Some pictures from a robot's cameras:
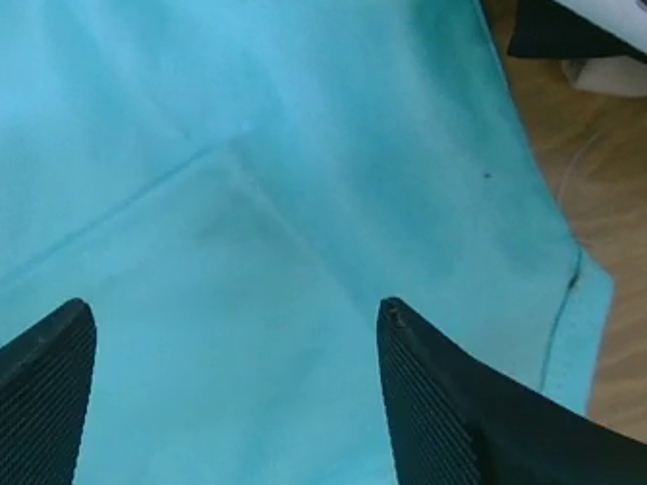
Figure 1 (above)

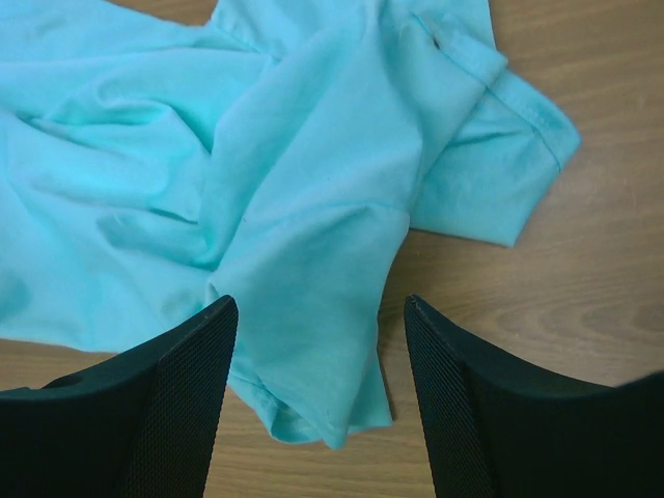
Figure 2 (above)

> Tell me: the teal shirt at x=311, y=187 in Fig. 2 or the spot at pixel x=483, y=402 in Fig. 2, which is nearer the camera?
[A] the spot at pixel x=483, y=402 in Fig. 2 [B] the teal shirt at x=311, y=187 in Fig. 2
[A]
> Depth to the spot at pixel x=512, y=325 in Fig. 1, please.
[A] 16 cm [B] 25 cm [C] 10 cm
[B]
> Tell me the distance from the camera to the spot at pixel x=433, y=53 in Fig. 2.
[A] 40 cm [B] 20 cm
[B]
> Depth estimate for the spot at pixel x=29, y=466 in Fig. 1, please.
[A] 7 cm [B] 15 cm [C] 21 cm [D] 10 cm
[D]
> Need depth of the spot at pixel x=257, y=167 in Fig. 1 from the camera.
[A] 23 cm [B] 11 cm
[A]
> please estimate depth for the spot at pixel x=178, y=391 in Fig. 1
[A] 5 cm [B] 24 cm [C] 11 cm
[B]
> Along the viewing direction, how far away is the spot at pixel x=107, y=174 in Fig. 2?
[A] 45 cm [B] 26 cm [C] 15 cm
[B]
